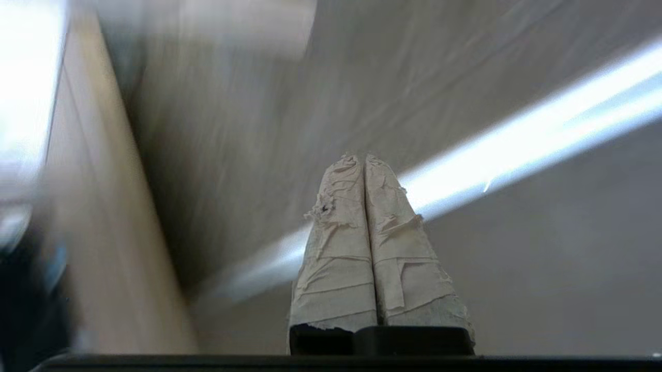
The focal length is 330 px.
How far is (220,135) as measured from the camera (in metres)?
0.528

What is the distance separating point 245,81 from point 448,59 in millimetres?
289

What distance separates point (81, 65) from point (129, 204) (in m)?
0.269

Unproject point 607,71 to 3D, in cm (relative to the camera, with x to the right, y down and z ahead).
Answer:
(16.5, -6.9, 19.7)

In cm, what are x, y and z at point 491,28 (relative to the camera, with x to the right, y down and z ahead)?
(11.3, -11.2, 23.4)

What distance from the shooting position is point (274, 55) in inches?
15.89

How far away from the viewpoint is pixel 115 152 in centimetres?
57.5

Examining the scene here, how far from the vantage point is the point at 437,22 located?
261 millimetres

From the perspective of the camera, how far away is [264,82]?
0.428 metres

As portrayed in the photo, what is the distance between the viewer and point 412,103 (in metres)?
0.291

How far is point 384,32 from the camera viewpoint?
0.968 feet

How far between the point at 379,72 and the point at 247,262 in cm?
36.3

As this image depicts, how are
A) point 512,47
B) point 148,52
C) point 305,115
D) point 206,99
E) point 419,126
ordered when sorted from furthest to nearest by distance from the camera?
point 148,52
point 206,99
point 305,115
point 419,126
point 512,47

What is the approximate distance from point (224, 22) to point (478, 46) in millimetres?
364

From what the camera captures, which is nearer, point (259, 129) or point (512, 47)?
point (512, 47)

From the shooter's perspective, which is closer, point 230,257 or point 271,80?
point 271,80

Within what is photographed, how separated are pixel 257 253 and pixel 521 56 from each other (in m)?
0.418

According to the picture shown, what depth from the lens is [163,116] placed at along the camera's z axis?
67.5cm

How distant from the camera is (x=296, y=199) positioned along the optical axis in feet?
1.395

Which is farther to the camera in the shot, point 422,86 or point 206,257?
point 206,257

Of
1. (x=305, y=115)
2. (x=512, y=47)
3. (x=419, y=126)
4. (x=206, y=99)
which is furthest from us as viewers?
(x=206, y=99)

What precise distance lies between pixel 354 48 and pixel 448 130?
123 millimetres

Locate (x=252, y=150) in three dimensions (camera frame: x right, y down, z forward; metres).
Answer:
(-0.112, -0.051, 0.472)
